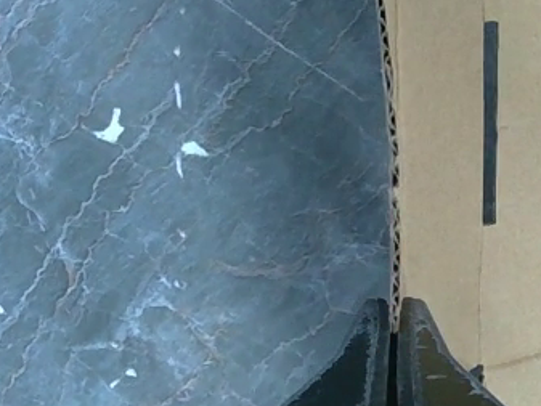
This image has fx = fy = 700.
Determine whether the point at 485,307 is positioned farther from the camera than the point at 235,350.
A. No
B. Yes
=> A. No
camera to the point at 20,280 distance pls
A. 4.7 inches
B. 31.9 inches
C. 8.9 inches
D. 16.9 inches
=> C. 8.9 inches
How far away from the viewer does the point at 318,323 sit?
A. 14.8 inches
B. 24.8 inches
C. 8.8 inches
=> C. 8.8 inches
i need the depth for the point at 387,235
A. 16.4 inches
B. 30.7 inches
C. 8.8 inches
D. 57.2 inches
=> C. 8.8 inches
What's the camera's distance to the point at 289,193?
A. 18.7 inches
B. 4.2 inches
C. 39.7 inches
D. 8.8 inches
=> D. 8.8 inches
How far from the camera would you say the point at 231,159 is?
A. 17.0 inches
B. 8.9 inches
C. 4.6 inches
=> B. 8.9 inches
